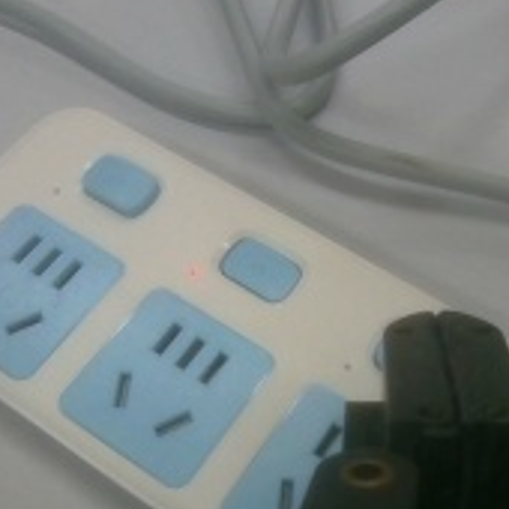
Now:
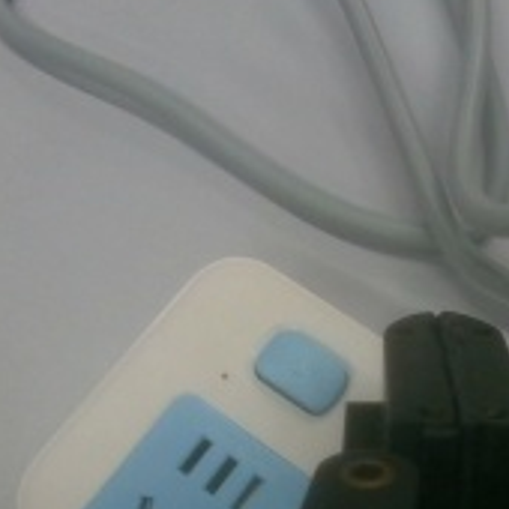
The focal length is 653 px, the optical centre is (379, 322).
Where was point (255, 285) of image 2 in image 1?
[88, 127]
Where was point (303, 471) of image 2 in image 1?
[116, 257]
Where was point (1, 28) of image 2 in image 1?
out of view
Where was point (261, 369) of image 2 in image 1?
[88, 185]
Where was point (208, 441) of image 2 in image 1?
[38, 238]
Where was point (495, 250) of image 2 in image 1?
[320, 124]
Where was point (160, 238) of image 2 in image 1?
[30, 124]
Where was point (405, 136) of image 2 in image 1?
[240, 32]
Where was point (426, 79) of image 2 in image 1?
out of view
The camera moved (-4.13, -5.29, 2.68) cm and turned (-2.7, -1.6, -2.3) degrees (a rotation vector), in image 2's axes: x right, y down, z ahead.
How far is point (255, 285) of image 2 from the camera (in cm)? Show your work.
Same point in image 1: (88, 127)
Lens distortion: small
With the camera's turn undone = (88, 127) rotated by (2.7, 1.6, 2.3) degrees = (114, 84)
Disparity in y = 84 - 285 = -201 px
Pixels from centre = 84 - 322 = -238 px
Depth = (focal length · move down - pixels from centre · move ahead) / disparity = (653 · (-5.29) - (-238) · 2.68) / (-201) = (-3454.37 - (-637.84)) / (-201) = -2816.53 / (-201) = 14.0 cm
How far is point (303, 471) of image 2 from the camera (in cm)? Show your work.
Same point in image 1: (116, 257)
Lens distortion: small
With the camera's turn undone = (116, 257) rotated by (2.7, 1.6, 2.3) degrees = (139, 217)
Disparity in y = 217 - 471 = -254 px
Pixels from centre = 217 - 322 = -105 px
Depth = (focal length · move down - pixels from centre · move ahead) / disparity = (653 · (-5.29) - (-105) · 2.68) / (-254) = (-3454.37 - (-281.4)) / (-254) = -3172.97 / (-254) = 12.5 cm
